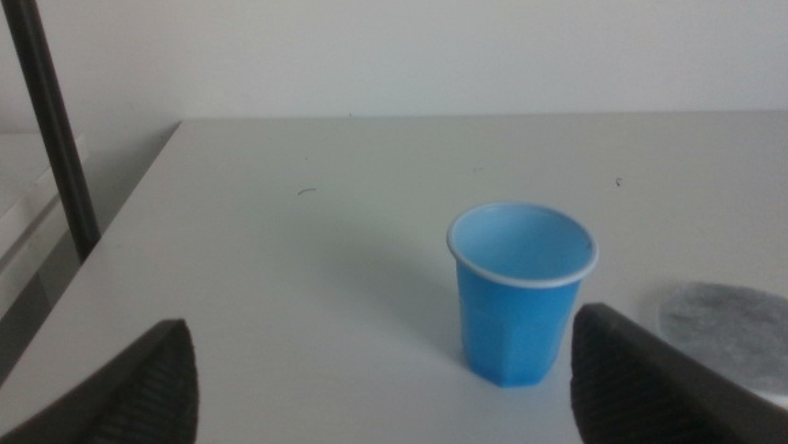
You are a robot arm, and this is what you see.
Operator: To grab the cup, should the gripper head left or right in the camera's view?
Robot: Right
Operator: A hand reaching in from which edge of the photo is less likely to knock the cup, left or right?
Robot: Left
